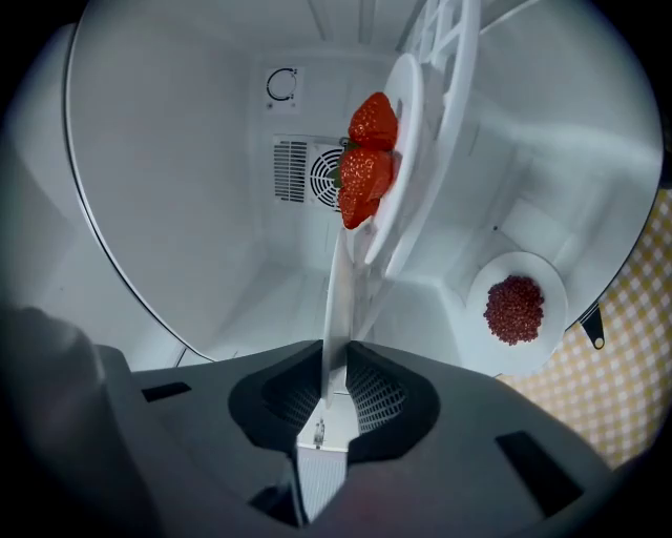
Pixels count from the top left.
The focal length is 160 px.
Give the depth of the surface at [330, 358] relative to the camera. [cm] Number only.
9.4
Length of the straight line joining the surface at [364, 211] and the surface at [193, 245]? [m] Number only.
0.175
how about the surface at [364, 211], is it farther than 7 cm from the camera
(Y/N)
Y
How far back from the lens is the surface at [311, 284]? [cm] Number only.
28.4
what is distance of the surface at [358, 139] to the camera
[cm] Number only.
7.5
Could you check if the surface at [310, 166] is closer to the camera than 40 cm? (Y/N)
Y
